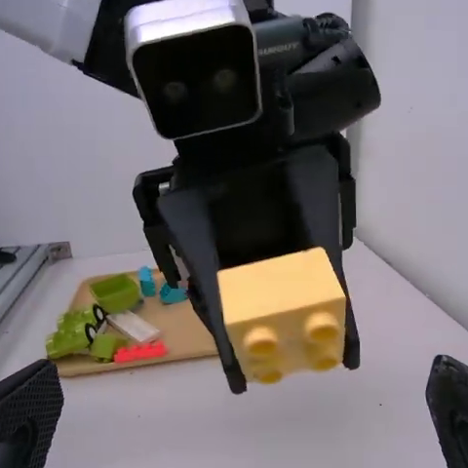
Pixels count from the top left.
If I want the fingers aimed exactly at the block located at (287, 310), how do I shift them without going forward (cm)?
1.2 cm right; 1.2 cm up
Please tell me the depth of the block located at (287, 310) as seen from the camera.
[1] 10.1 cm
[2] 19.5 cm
[1]
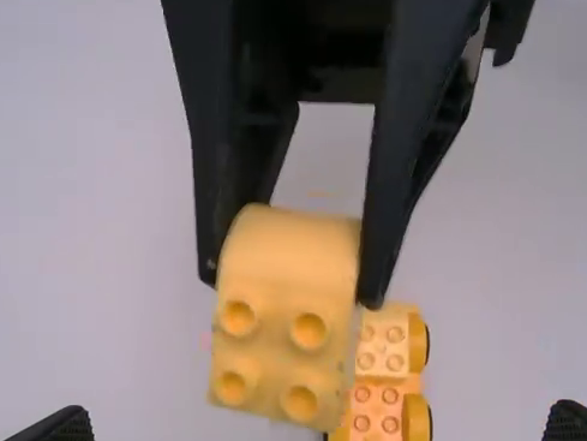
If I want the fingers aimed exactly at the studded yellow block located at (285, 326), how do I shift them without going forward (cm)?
0.8 cm left; 1.5 cm up
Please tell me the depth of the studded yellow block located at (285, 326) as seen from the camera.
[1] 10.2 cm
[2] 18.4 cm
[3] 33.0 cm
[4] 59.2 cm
[1]
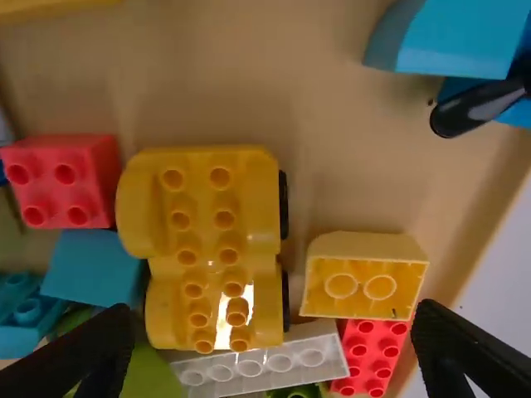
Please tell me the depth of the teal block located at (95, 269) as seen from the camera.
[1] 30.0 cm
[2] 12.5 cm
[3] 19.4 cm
[2]
